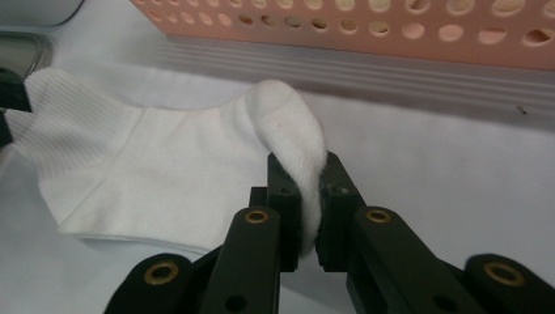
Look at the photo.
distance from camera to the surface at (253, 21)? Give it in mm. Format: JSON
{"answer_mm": 164}
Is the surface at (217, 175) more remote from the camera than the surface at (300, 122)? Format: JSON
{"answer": true}
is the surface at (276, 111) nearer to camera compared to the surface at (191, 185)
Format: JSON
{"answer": true}
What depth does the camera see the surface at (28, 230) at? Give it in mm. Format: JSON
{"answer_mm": 198}
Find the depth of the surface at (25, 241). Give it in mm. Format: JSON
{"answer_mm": 195}
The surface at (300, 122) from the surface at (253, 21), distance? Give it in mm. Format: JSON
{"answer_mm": 82}
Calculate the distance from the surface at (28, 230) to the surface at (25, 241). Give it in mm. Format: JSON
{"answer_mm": 7}
